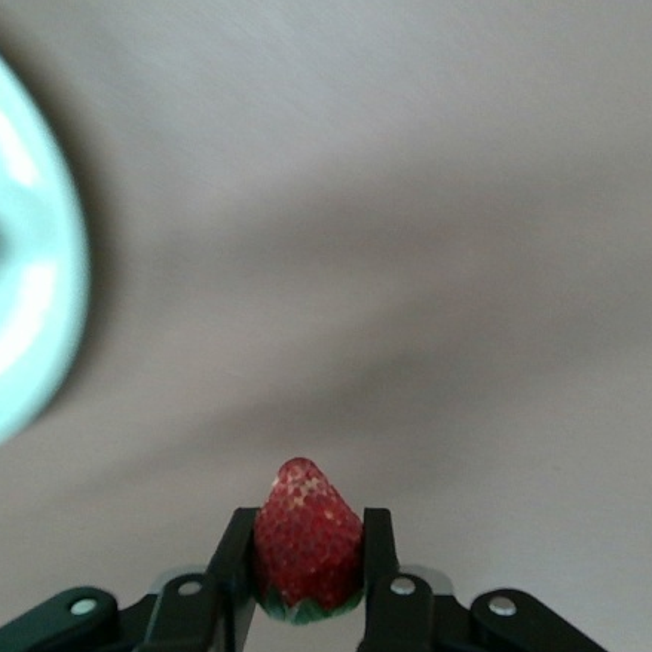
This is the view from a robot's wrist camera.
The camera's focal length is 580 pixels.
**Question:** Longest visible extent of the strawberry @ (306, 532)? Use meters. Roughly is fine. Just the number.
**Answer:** 0.04

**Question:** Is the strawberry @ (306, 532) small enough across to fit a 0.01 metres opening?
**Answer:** Nope.

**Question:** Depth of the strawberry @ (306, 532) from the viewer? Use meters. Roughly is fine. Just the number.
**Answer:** 0.13

